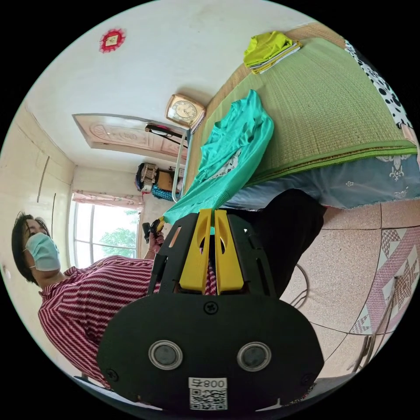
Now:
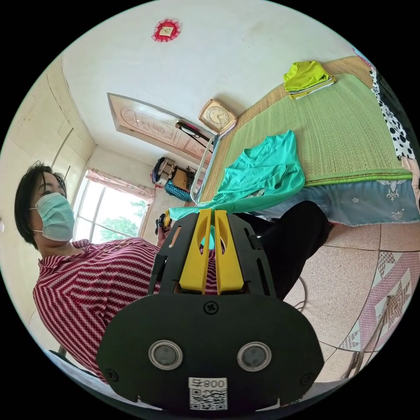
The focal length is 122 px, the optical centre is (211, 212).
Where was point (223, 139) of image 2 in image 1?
[195, 132]
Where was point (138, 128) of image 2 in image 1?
[112, 140]
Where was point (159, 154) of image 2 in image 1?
[138, 160]
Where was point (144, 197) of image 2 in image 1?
[133, 206]
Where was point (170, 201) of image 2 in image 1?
[161, 204]
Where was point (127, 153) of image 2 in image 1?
[108, 167]
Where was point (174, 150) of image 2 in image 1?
[152, 154]
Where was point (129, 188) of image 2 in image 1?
[117, 201]
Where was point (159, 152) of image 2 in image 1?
[138, 158]
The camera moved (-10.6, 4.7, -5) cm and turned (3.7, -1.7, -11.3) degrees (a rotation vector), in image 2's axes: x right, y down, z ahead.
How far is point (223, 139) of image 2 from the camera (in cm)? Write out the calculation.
Match in image 1: (195, 132)
Lens distortion: too large to triangulate
Estimated depth ≈ 119.0 cm
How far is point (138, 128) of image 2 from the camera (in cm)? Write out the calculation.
Match in image 1: (112, 140)
Lens distortion: too large to triangulate
Estimated depth ≈ 157.6 cm
